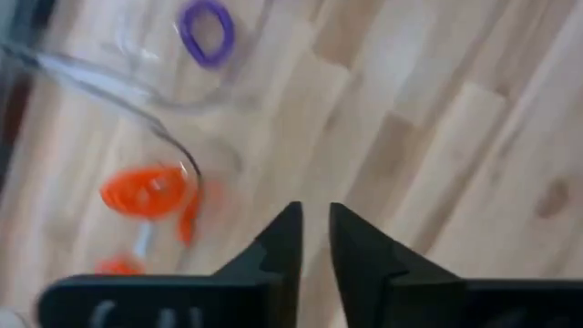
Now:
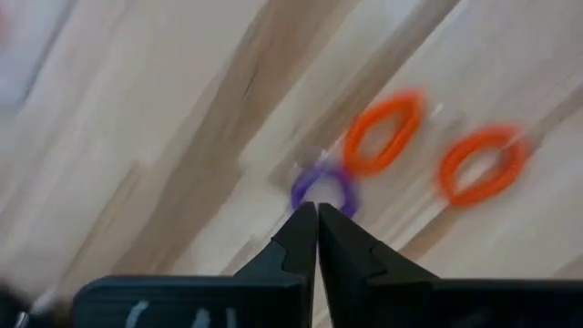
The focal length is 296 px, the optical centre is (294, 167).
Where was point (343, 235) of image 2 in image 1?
on the gripper
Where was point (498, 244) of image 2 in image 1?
out of view
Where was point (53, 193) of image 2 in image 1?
out of view
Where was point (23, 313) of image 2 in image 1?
out of view
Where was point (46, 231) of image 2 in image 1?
out of view
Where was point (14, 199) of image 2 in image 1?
out of view
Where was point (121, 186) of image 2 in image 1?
out of view
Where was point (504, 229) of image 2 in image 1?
out of view
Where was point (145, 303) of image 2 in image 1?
on the gripper
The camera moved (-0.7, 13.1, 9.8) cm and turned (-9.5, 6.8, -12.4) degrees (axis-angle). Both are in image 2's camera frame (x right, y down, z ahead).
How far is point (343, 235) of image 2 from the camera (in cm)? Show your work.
Match in image 1: it moves with the camera, so can't triangulate
Depth ≈ 7.8 cm
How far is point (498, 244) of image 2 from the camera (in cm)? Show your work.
Match in image 1: out of view, so can't triangulate
Depth ≈ 19.9 cm
